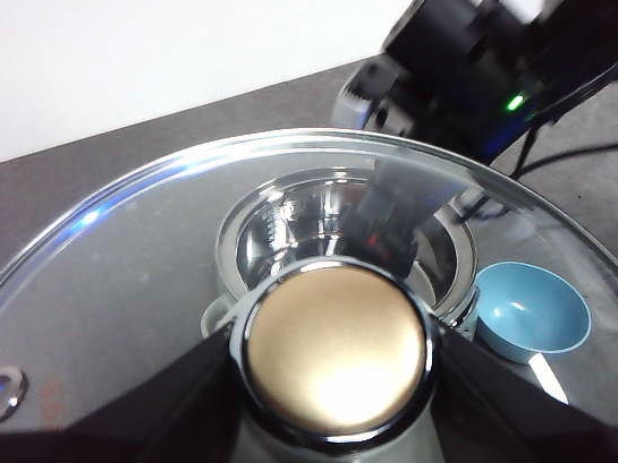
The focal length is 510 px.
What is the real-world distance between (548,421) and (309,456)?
42mm

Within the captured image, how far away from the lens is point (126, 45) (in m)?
0.793

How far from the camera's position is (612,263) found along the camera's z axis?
0.172 metres

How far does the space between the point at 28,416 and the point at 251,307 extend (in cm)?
10.2

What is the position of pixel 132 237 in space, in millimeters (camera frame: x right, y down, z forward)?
(-64, 2, 191)

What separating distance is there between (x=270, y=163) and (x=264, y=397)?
125mm

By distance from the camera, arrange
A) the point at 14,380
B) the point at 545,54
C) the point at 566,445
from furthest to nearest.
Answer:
the point at 545,54 > the point at 14,380 > the point at 566,445

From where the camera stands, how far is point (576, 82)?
0.957 feet

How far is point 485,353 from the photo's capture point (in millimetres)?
106

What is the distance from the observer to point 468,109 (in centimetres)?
30.1

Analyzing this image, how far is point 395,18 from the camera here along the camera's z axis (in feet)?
3.426

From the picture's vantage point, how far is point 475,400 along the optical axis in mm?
91

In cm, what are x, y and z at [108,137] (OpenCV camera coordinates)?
(-32.2, -15.2, 84.9)

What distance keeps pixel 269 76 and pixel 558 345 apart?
695 millimetres

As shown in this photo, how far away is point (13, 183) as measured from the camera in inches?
29.94

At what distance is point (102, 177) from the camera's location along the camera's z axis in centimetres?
76.9

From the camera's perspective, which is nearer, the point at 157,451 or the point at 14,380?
the point at 157,451

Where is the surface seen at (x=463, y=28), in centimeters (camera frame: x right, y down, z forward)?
(8.5, -11.2, 28.1)

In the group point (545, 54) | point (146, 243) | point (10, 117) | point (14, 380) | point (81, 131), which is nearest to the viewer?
point (14, 380)

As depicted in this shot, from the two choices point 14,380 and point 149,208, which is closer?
point 14,380

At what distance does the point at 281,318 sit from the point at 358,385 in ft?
0.068

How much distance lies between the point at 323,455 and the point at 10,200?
2.510ft
